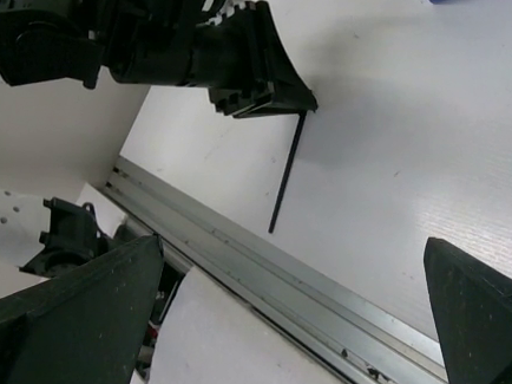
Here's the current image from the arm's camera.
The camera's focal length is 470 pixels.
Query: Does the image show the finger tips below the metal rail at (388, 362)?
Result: No.
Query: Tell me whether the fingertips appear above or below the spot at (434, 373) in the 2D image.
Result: Above.
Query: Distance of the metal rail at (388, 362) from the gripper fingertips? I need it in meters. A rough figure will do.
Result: 0.25m.
